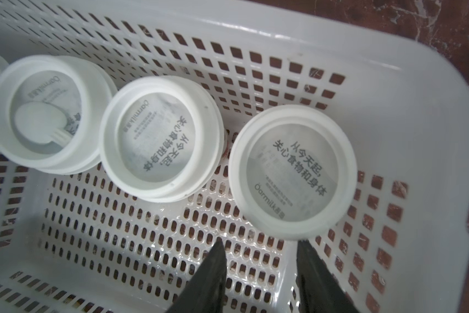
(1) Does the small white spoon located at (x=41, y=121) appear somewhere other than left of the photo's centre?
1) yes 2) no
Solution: 2)
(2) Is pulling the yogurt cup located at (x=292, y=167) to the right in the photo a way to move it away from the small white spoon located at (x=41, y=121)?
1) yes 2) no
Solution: 1)
